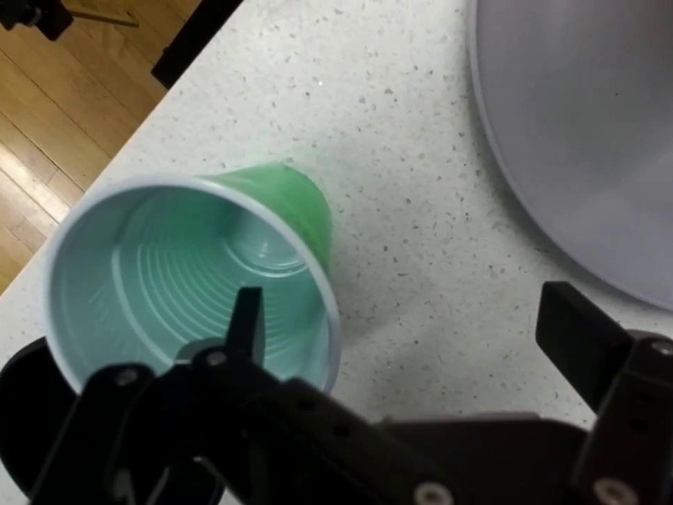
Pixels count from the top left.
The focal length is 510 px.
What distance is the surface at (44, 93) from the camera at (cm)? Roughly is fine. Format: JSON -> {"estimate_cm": 114}
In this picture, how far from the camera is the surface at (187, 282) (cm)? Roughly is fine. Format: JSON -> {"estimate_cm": 22}
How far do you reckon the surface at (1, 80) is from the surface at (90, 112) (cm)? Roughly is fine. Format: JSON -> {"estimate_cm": 23}
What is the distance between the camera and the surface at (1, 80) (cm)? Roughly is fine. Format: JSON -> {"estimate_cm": 114}
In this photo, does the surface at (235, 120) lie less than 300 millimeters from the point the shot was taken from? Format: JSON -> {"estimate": true}
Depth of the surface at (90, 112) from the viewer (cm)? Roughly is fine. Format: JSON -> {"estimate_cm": 114}
